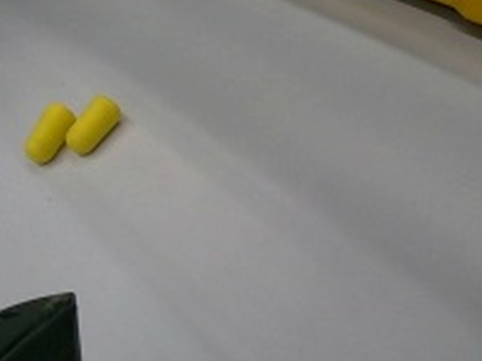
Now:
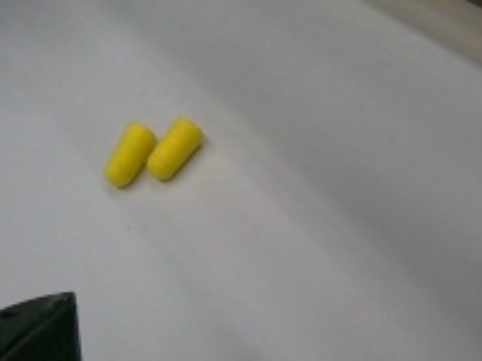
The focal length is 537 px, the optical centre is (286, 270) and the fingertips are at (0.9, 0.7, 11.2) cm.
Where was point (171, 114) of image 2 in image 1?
[88, 93]
